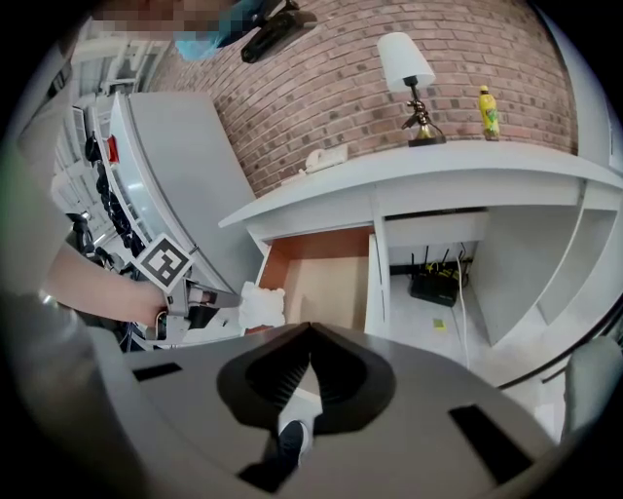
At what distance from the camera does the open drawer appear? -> 39.3 centimetres
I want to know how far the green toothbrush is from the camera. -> No green toothbrush visible
